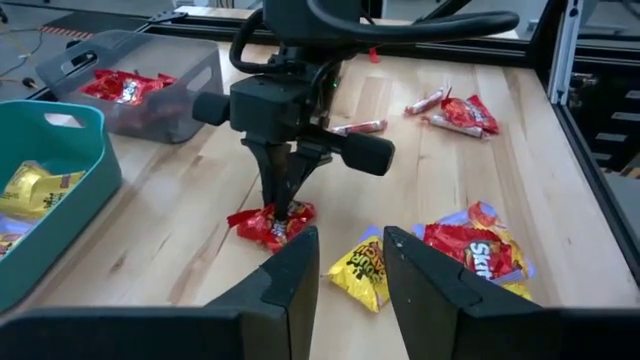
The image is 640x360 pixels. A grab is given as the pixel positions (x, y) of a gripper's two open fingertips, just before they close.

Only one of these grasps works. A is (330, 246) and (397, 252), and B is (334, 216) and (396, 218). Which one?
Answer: A

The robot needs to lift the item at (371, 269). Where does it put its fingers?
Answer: [[314, 264], [398, 281]]

